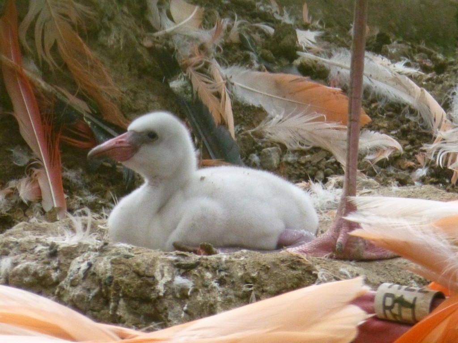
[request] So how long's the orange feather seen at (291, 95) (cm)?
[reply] 11.4
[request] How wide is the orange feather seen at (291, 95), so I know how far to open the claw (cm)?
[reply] 2.9
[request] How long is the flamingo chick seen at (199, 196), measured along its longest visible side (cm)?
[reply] 14.1
